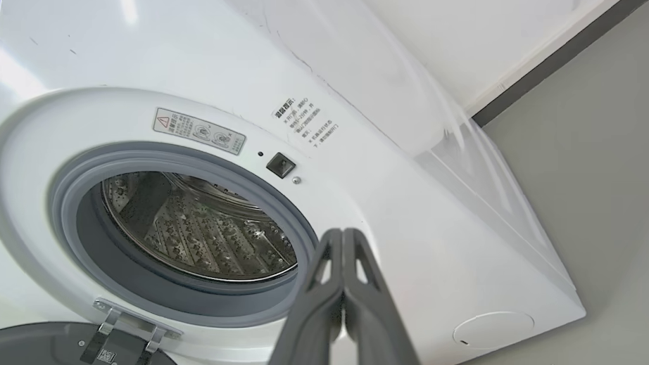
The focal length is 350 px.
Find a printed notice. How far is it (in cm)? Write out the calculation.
Pixel: (298, 112)
Endpoints: (284, 101), (328, 137)
Span in the image = sqrt((328 - 284)^2 + (137 - 101)^2) = 57 px
Physical span ≈ 4.7 cm
Distance from the camera = focal length * physical span / span in the image = 350 * 4.7 / 57 = 28.9 cm
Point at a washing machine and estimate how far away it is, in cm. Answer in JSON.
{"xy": [160, 119], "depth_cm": 31.8}
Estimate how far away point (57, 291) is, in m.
0.512
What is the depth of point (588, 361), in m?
0.469
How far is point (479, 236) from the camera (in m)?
0.379
